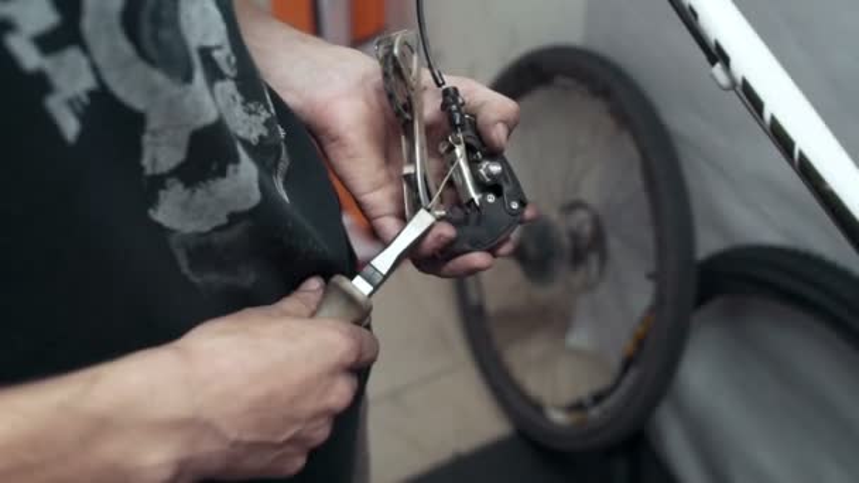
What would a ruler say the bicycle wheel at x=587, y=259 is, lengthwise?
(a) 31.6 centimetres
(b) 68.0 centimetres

b

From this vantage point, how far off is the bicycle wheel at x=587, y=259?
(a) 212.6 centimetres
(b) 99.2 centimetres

a

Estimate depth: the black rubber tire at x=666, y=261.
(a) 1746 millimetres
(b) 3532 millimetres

a

